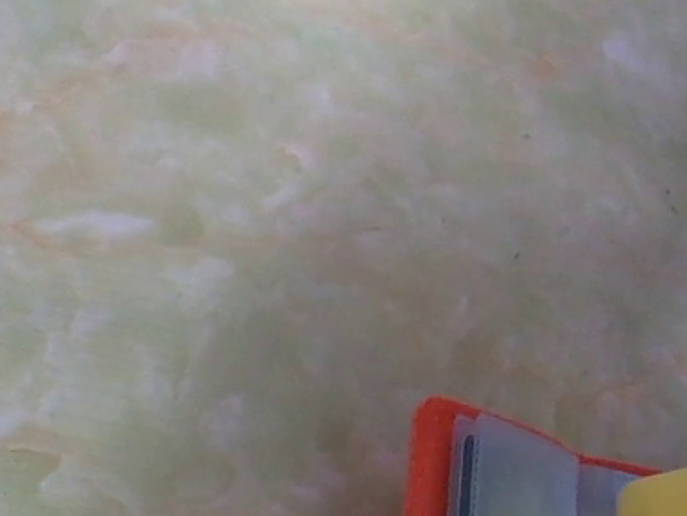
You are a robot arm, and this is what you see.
Q: How far is pixel (x=110, y=447) from where the picture was taken?
(a) 25 centimetres (b) 37 centimetres (c) 17 centimetres
A: (c) 17 centimetres
Q: What is the depth value of pixel (x=551, y=407)?
(a) 14 centimetres (b) 23 centimetres
A: (b) 23 centimetres
Q: Which one is closer up, pixel (x=680, y=509) or pixel (x=660, y=367)?
(a) pixel (x=660, y=367) (b) pixel (x=680, y=509)
A: (b) pixel (x=680, y=509)
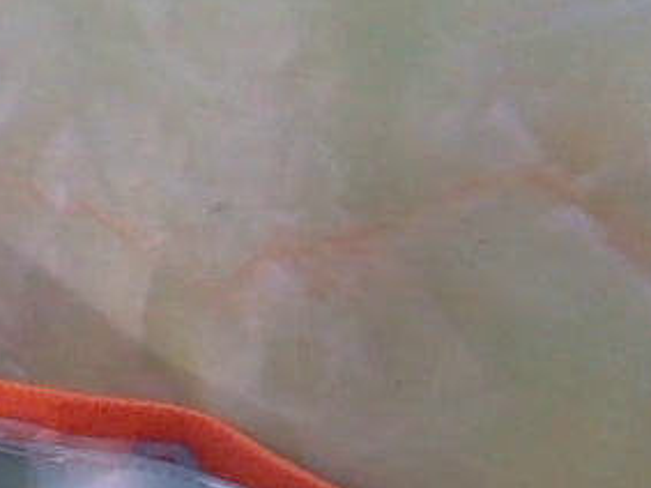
Q: How far is pixel (x=537, y=210) from where the picture was taken?
(a) 9 centimetres (b) 6 centimetres
A: (a) 9 centimetres
Q: What is the depth value of pixel (x=495, y=242)?
(a) 33 centimetres (b) 17 centimetres (c) 9 centimetres (d) 5 centimetres
A: (c) 9 centimetres
Q: Which one is closer up, pixel (x=129, y=316) or pixel (x=615, y=337)?
(a) pixel (x=615, y=337) (b) pixel (x=129, y=316)
A: (a) pixel (x=615, y=337)
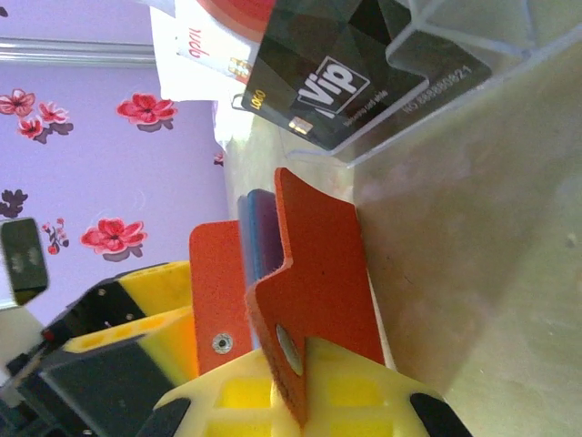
Q: How far is pixel (x=482, y=235) from where the picture was taken?
(a) 10 centimetres (b) 16 centimetres
A: (a) 10 centimetres
Q: What is the depth value of pixel (x=364, y=353)?
(a) 13 centimetres (b) 25 centimetres (c) 51 centimetres (d) 101 centimetres
A: (a) 13 centimetres
Q: Which one is closer up, pixel (x=411, y=68) or pixel (x=400, y=359)?
(a) pixel (x=411, y=68) (b) pixel (x=400, y=359)
A: (a) pixel (x=411, y=68)
